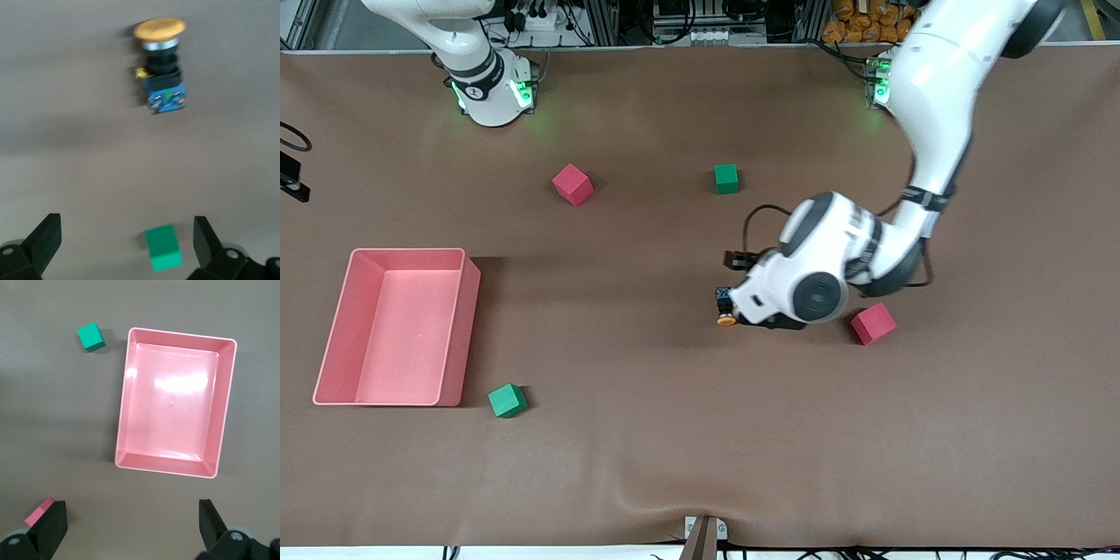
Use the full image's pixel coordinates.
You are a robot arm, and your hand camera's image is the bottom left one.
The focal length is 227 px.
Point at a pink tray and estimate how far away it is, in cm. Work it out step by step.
Location: (224, 404)
Edges: (166, 472), (183, 334)
Span in pixels = √((183 - 166)² + (472 - 334)²) = 139 px
Physical span ≈ 32.3 cm
Distance from the camera = focal length · physical span / span in pixels = 227 · 32.3 / 139 = 52.7 cm
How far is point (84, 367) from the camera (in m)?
0.60
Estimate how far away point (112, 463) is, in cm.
63.2
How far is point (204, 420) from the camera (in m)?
0.61
